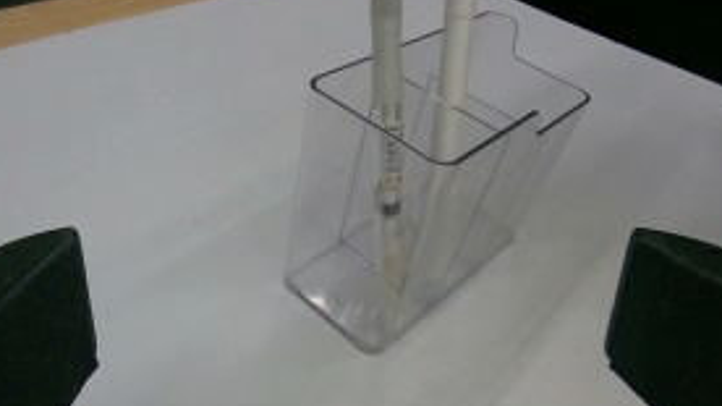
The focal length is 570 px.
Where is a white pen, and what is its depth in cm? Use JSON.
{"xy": [385, 9], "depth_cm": 20.4}
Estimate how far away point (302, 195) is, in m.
0.23
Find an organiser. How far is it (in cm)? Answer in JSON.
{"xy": [370, 284], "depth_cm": 22.7}
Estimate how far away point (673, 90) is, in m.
0.47
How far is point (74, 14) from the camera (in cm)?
46.8
